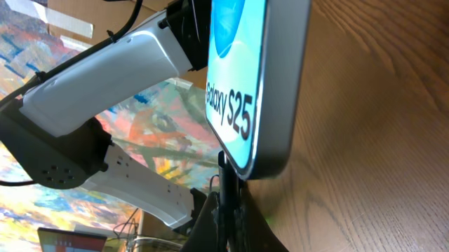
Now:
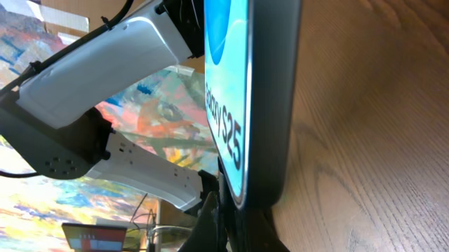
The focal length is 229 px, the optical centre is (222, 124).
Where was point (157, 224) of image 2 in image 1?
[138, 235]
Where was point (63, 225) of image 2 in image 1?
[39, 229]
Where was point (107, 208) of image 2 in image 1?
[88, 214]
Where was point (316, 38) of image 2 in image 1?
[315, 71]
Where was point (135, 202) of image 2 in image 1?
[118, 210]
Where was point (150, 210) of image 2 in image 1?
[132, 219]
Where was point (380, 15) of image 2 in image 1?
[377, 59]
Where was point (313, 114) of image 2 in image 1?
[307, 143]
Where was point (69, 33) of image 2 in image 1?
[71, 37]
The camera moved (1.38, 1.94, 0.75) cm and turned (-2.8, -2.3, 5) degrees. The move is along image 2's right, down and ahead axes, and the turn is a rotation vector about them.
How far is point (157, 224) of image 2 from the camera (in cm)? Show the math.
Match in image 1: (138, 235)
Lens distortion: small
Without the rotation = (138, 235) rotated by (2.8, 2.3, -5) degrees = (159, 226)
Disparity in x = 159 - 157 = 2 px, too small to triangulate
Depth: about 139.6 cm
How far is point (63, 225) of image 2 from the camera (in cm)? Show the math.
Match in image 1: (39, 229)
Lens distortion: small
Without the rotation = (39, 229) rotated by (2.8, 2.3, -5) degrees = (66, 227)
Disparity in x = 66 - 63 = 3 px, too small to triangulate
Depth: about 137.8 cm
